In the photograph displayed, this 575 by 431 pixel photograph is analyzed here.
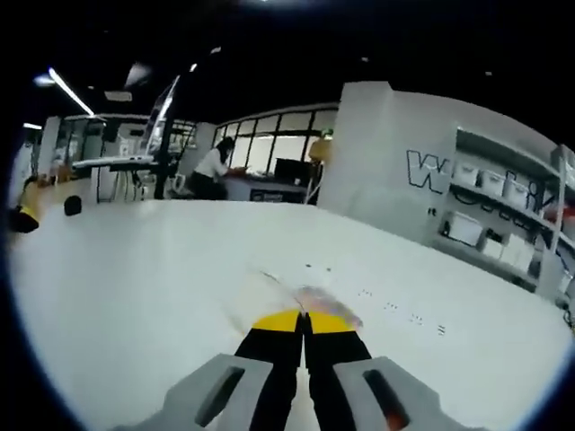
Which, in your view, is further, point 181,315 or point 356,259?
point 356,259

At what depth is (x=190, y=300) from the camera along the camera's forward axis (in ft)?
0.548

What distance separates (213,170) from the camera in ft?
7.655

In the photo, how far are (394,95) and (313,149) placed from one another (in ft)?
5.127

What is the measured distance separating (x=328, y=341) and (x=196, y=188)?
8.498 feet

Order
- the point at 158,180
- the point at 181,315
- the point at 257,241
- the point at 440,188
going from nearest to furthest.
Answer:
1. the point at 181,315
2. the point at 257,241
3. the point at 158,180
4. the point at 440,188

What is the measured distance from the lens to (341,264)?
355 mm

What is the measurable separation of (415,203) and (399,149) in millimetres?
1687

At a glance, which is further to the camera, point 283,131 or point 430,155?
point 283,131

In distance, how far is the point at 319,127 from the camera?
3552 millimetres

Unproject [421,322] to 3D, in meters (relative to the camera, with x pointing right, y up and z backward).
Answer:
(0.171, -0.137, -0.195)

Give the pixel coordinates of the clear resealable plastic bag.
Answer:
[292,305]

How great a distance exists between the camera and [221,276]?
0.229m

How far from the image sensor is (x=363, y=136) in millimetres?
2354

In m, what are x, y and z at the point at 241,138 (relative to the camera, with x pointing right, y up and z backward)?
(-1.679, 2.523, -5.031)

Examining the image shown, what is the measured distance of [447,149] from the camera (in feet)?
5.741

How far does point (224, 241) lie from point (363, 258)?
30.1cm

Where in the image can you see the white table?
(135, 278)

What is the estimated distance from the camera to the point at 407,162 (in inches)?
83.47
